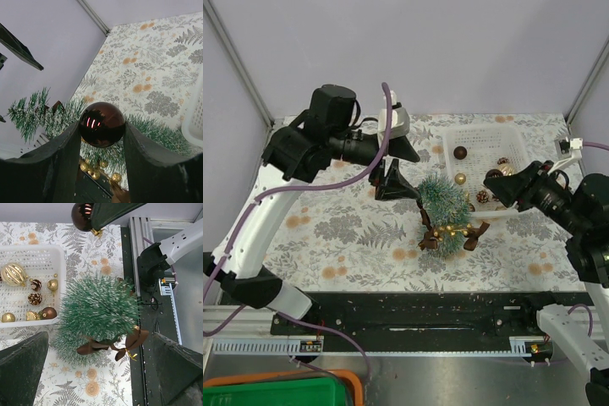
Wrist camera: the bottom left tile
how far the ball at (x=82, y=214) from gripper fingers About 6.0 in from the ball at (x=82, y=214).
